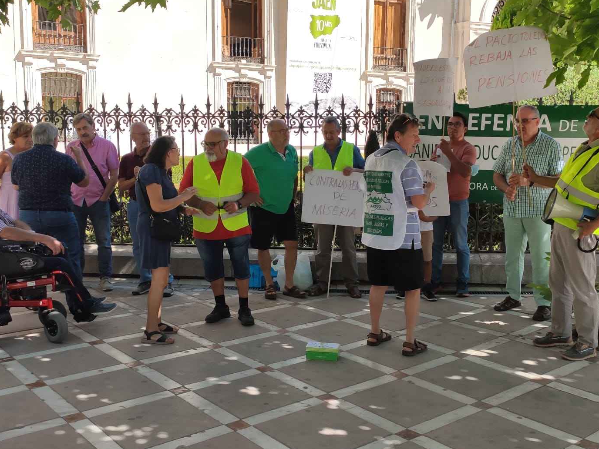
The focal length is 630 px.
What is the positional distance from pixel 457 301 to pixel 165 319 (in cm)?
321

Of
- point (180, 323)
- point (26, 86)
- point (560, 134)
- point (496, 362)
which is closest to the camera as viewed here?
point (496, 362)

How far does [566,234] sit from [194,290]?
430cm

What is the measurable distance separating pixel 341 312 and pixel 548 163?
8.42ft

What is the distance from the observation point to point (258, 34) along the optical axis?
2514 centimetres

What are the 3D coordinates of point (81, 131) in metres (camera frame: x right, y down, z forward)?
(-2.49, -1.07, 7.24)

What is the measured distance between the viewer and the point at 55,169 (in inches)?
238

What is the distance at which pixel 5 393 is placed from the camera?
15.0ft

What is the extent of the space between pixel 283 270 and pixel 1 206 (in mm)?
3165

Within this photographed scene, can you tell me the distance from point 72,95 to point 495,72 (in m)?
19.3

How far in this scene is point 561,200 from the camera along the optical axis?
17.2 feet

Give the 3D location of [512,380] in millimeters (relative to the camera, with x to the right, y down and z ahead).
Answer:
(1619, 1185, 4807)

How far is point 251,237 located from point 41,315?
8.09 feet

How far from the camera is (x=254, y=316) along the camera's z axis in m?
6.60

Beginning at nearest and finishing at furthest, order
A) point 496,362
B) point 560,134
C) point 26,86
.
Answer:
point 496,362 → point 560,134 → point 26,86

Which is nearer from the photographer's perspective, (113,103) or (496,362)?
(496,362)

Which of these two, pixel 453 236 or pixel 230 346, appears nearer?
pixel 230 346

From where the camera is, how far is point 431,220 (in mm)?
6857

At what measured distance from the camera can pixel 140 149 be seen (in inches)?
293

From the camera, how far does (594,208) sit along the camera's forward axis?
5048mm

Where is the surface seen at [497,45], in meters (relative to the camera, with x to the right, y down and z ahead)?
(1.71, -1.54, 5.40)

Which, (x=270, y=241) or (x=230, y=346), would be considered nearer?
(x=230, y=346)

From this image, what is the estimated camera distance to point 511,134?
7.45 meters
